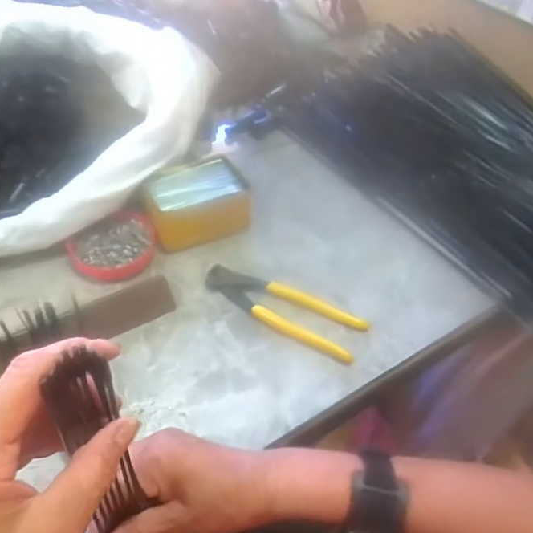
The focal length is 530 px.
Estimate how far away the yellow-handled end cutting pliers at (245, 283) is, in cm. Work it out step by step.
Edges: (205, 284), (352, 356)
Physical size across the line of sight ≈ 16.3 cm
Size in the image = √((352 − 205)² + (356 − 284)²) = 164 px
Distance = focal length × physical size ÷ size in the image = 530 × 16.3 ÷ 164 = 52.7 cm
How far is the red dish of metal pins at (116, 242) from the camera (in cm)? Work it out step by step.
Edges: (74, 268), (153, 229)
Physical size across the line of sight ≈ 9.5 cm
Size in the image = √((153 − 74)² + (268 − 229)²) = 88 px
Distance = focal length × physical size ÷ size in the image = 530 × 9.5 ÷ 88 = 57.2 cm
